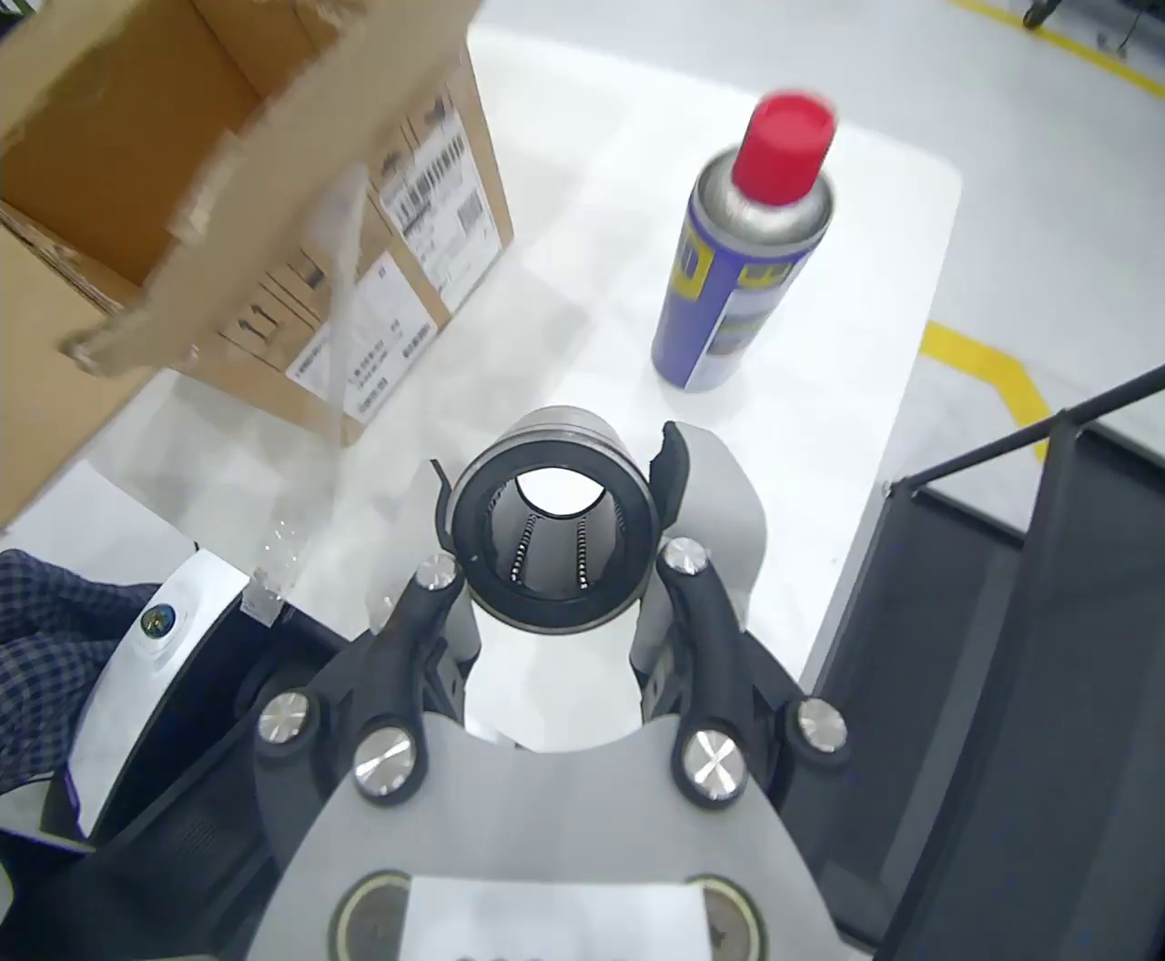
A grasp on the can requires a jaw opening of about 5.9cm.
In camera coordinates, the can has a depth of 17.4cm.
